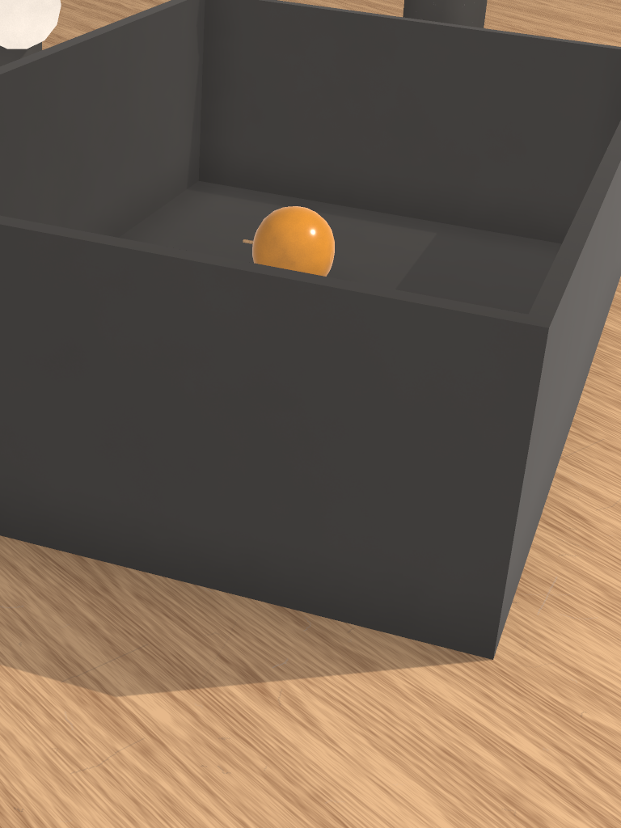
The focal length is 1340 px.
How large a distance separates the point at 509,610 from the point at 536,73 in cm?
57.3

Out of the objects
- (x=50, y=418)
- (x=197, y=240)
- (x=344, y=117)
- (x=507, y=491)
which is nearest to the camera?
(x=507, y=491)

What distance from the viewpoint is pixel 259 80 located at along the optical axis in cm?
116.5

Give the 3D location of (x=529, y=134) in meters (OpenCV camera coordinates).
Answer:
(0.182, -0.232, 1.113)

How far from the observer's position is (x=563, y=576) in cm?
69.4

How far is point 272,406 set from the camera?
60.6 cm

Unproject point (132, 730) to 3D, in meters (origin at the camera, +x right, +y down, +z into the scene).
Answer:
(-0.075, 0.134, 0.566)

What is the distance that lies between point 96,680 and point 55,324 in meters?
0.164

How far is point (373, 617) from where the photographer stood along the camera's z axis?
63.8 centimetres

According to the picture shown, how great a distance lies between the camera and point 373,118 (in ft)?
3.767

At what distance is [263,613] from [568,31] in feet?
5.118

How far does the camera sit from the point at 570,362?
28.31 inches

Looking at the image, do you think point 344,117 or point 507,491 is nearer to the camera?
point 507,491

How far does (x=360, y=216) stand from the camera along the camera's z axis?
1.169 meters

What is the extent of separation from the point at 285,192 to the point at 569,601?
2.045 ft

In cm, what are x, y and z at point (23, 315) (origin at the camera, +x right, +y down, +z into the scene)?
(-13.4, -4.6, 62.8)

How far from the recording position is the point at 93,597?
64.8 centimetres

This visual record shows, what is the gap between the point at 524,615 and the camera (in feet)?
2.167

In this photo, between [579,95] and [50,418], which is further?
[579,95]

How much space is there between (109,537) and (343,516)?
0.413 feet

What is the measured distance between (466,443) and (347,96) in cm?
63.3

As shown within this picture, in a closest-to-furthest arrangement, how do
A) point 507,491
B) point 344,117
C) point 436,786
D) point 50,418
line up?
point 436,786 < point 507,491 < point 50,418 < point 344,117
